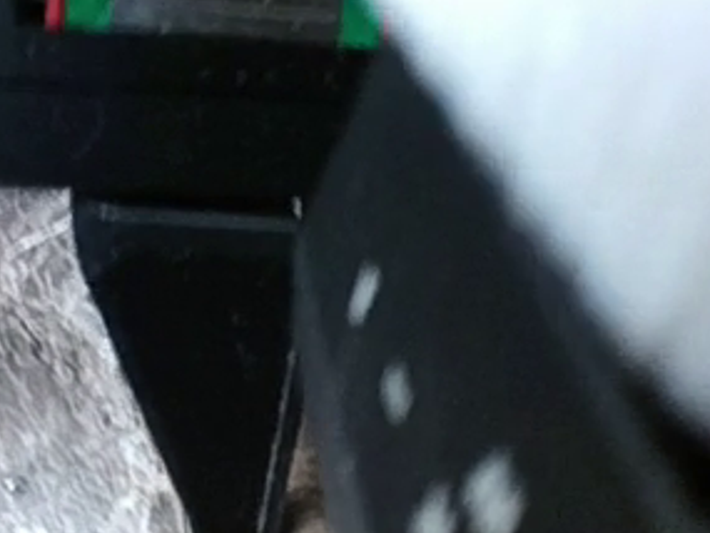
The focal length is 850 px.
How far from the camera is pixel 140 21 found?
0.064 meters

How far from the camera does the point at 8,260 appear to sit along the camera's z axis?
195 millimetres

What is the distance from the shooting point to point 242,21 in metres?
0.066

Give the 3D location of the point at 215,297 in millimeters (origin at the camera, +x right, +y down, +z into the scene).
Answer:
(-12, 3, 75)

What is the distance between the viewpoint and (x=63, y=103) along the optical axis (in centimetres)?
6.4

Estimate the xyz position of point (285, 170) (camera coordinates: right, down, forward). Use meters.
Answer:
(-0.006, -0.008, 0.071)

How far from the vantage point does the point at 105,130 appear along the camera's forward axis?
66mm

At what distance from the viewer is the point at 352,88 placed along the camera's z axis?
70 millimetres

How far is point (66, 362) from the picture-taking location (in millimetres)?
173

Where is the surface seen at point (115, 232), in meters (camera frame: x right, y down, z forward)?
(-0.020, -0.003, 0.070)

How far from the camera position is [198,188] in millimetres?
69

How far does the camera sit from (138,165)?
6.7 centimetres
